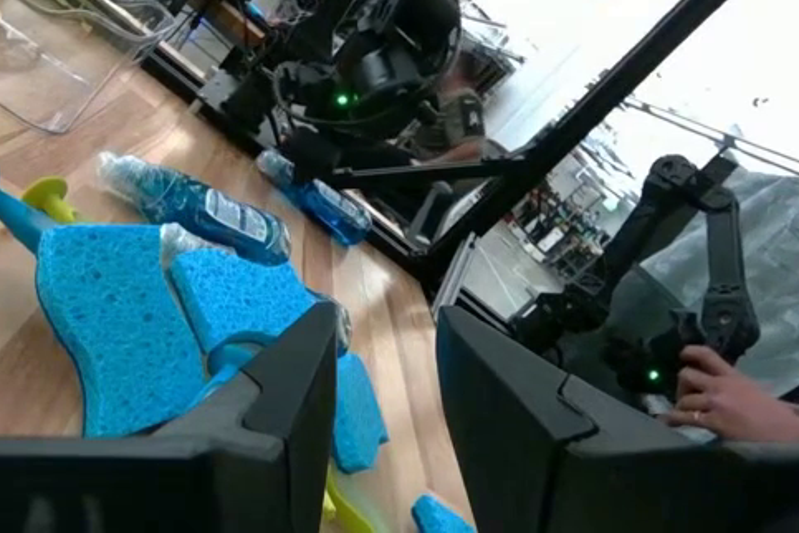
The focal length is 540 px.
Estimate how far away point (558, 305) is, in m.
0.896
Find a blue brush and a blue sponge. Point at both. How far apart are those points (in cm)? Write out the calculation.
Blue brush: pixel (430, 507), depth ≈ 37.8 cm
Blue sponge: pixel (124, 335), depth ≈ 26.1 cm
Gap in the image plane ≈ 22.1 cm
Depth gap = 37.8 − 26.1 = 11.7 cm
Total distance = √(gap in the image plane² + depth gap²) = √(22.1² + 11.7²) = 25.0 cm
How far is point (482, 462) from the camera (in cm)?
8.2
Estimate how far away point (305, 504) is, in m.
0.071
